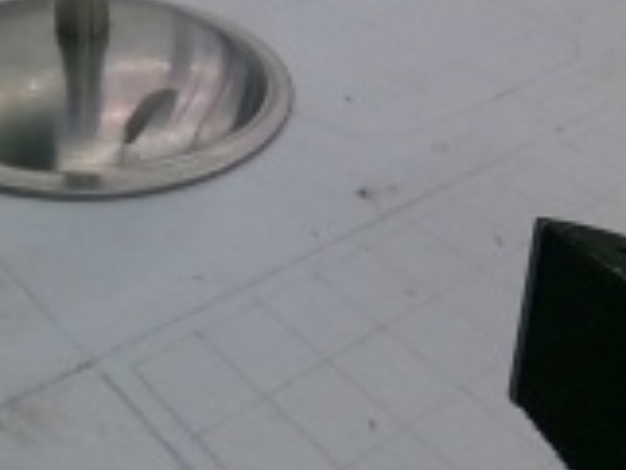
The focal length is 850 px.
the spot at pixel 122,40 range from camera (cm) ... 31
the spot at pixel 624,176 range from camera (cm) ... 29
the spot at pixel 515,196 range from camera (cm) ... 28
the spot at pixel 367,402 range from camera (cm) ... 20
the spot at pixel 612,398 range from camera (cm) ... 10
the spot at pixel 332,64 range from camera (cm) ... 33
